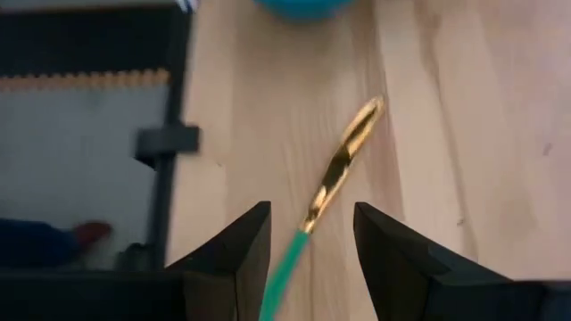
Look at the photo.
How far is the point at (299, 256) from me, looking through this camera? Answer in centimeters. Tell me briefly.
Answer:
Roughly 21.6 centimeters.
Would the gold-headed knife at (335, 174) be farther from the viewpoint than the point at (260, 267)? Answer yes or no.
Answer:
yes
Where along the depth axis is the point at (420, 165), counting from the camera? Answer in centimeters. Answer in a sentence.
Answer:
It's about 23.0 centimeters away.
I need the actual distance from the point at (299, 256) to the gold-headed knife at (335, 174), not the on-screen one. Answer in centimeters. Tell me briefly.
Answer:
Approximately 7.0 centimeters.
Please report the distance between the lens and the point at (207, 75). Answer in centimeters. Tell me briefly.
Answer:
Roughly 27.9 centimeters from the viewpoint.
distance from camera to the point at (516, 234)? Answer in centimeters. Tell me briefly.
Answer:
20.7 centimeters from the camera.
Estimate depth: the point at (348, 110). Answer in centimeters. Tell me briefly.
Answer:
About 25.2 centimeters.
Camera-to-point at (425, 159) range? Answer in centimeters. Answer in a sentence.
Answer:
It's 23.1 centimeters away.
